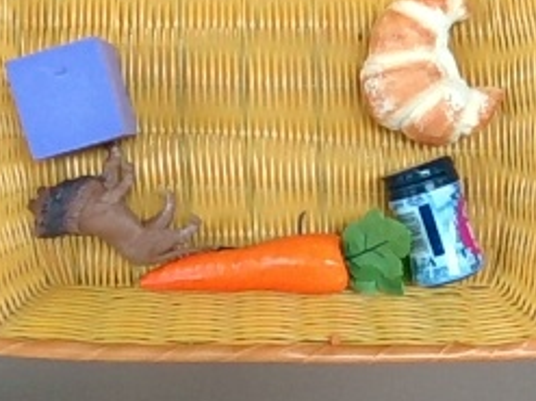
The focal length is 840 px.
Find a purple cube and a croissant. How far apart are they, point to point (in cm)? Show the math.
Purple cube: at (70, 96), depth ~ 50.3 cm
Croissant: at (424, 68), depth ~ 52.2 cm
Gap across the image ~ 21.5 cm
Depth gap = 52.2 - 50.3 = 1.9 cm
Straight-line distance = sqrt(gap across the image**2 + depth gap**2) = sqrt(21.5**2 + 1.9**2) = 21.6 cm
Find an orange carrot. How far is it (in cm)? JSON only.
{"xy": [257, 265], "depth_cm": 55.4}
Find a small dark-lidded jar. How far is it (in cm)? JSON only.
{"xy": [435, 220], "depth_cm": 53.6}
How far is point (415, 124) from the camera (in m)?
0.533
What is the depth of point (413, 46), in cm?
51.9
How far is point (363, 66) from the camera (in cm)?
53.1
